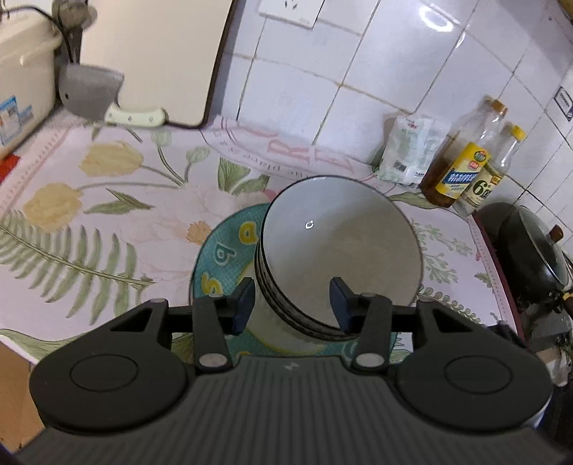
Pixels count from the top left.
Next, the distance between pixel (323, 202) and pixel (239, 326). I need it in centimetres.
Approximately 12 cm.
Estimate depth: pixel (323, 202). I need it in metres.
Approximately 0.20 m.
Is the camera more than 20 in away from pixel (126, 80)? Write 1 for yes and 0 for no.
0
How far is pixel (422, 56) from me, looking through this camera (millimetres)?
Approximately 342 mm.
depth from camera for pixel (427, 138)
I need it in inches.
Approximately 17 in.
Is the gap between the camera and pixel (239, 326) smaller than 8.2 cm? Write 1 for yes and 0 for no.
0
